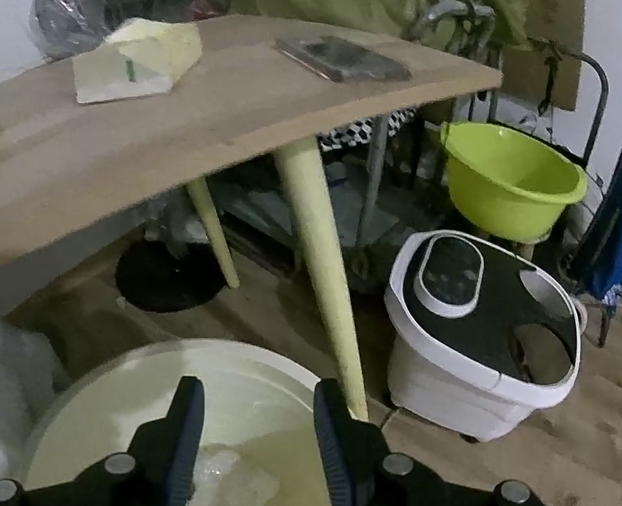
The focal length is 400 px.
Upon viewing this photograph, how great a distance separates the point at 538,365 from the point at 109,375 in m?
0.642

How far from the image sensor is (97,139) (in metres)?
0.234

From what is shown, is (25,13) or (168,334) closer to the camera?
(25,13)

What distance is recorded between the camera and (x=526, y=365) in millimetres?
584

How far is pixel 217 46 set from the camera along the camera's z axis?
1.447 ft

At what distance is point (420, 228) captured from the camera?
114.8cm

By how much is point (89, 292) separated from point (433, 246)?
988 mm

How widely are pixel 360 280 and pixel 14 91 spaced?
0.868 meters

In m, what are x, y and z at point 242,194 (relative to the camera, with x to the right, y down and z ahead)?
(-0.223, -0.195, 1.302)

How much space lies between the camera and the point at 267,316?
105.9cm

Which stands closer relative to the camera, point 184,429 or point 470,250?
point 184,429

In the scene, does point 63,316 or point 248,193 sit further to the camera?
point 248,193

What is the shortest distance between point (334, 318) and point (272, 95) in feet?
1.104

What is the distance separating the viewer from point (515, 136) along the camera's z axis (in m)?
1.002

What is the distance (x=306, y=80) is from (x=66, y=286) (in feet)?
3.745

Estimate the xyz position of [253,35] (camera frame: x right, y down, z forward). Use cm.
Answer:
(-7.0, -30.3, 49.3)

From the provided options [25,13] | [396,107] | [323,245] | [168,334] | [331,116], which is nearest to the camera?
[331,116]

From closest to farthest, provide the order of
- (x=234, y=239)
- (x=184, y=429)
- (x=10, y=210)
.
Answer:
(x=184, y=429) < (x=10, y=210) < (x=234, y=239)

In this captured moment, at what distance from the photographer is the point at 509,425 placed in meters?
0.683

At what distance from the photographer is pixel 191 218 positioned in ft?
3.721

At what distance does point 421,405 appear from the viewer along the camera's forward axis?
0.745 m

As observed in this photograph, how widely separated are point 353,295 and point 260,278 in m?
0.274

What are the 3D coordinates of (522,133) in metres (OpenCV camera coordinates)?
(0.614, -0.345, 1.000)
